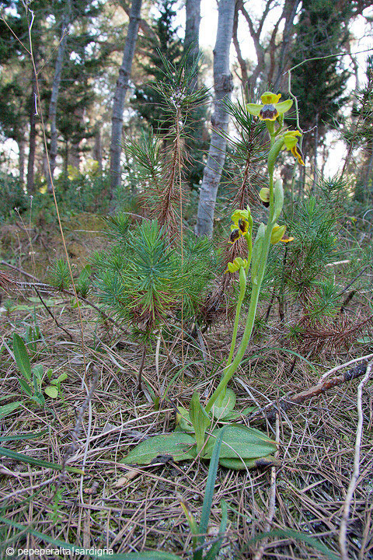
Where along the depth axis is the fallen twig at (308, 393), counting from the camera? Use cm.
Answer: About 25.1 centimeters
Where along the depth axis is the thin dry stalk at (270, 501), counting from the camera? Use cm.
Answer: About 19.4 centimeters
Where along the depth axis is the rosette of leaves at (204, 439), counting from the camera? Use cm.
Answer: About 22.4 centimeters
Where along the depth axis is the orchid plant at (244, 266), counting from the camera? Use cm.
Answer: About 21.2 centimeters
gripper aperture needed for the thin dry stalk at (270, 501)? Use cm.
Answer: About 0.3 centimeters
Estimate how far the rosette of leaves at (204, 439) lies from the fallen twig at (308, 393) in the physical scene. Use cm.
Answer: About 8.2 centimeters
